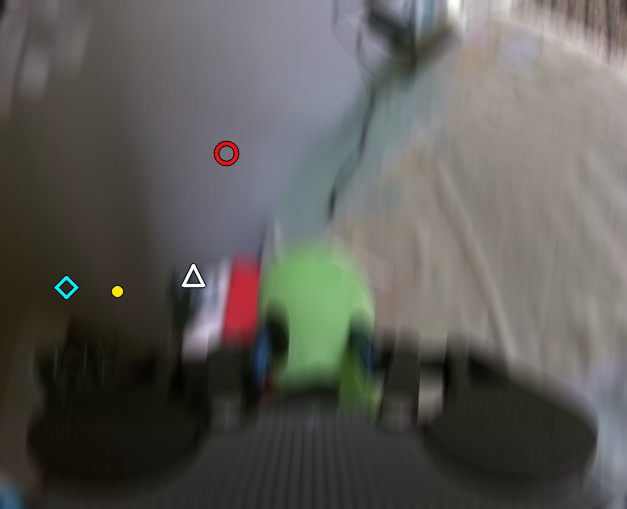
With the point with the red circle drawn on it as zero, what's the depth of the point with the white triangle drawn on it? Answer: approximately 0.464 m
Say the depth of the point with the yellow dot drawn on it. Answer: approximately 1.345 m
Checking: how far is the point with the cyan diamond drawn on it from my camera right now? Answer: approximately 1.381 m
